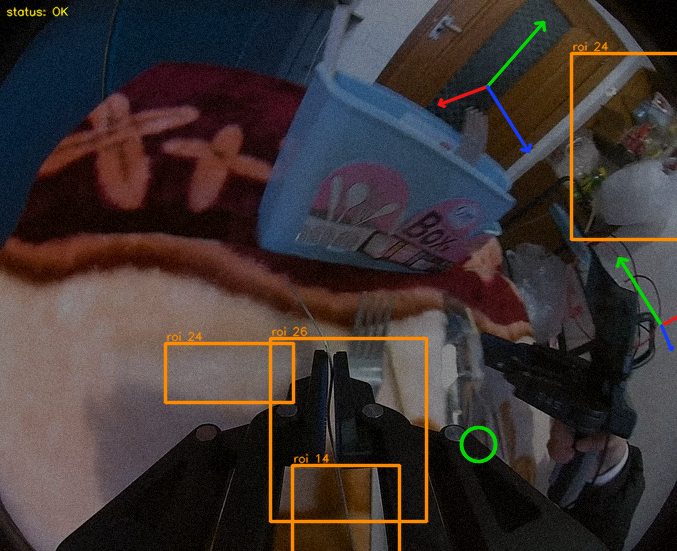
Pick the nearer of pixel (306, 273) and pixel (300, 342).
Pixel (300, 342).

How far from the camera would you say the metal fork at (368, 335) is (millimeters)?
163 mm.

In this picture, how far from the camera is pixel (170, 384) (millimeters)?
101 mm.

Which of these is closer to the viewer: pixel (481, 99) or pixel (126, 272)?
Pixel (126, 272).

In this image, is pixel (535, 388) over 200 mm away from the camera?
No.

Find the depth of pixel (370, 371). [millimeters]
154 mm.

